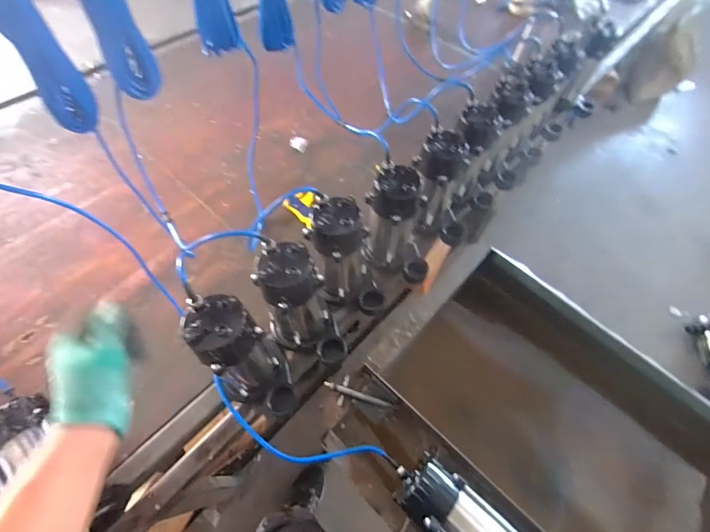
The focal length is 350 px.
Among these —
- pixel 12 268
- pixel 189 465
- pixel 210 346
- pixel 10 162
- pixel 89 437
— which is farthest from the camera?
pixel 10 162

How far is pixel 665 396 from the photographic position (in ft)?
2.384

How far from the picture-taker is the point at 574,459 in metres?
0.770

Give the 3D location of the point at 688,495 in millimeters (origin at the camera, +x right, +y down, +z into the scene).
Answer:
(684, 472, 727)

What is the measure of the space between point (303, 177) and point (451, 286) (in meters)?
0.464

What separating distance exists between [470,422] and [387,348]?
1.450ft

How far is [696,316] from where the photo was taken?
154.7 centimetres

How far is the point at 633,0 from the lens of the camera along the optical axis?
1.513 metres

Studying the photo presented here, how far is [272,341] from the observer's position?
0.675 metres

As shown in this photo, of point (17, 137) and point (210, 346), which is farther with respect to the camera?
point (17, 137)

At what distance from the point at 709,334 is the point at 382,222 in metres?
1.686

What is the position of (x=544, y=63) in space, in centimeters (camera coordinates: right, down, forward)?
(44.4, -47.4, 82.9)

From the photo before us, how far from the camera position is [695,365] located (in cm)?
150.6

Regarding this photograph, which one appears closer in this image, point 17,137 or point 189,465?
point 189,465

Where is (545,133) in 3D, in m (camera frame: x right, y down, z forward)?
(0.565, -0.396, 1.052)

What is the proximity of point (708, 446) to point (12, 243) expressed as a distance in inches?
59.07

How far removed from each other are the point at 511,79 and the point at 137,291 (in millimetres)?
925

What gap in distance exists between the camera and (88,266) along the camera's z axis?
74.6cm

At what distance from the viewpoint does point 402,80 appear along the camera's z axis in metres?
1.134

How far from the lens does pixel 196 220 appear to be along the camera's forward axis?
0.821 metres

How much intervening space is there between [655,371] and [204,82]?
1.298 meters

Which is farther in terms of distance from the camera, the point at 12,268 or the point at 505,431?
the point at 505,431

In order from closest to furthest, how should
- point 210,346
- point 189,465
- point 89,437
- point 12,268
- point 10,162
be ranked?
point 89,437, point 210,346, point 189,465, point 12,268, point 10,162
